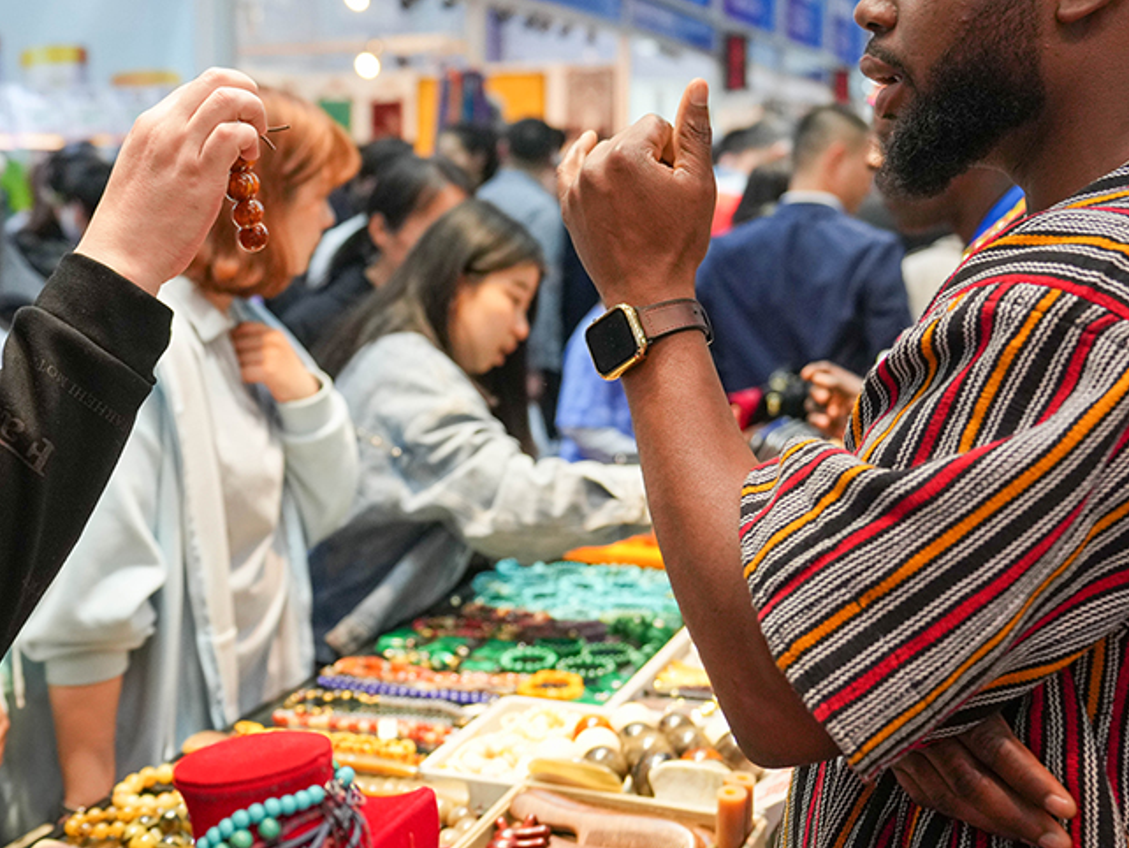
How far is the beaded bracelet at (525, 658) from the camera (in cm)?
269.7
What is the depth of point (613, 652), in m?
2.73
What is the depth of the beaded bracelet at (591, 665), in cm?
266.4
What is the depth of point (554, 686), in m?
2.51
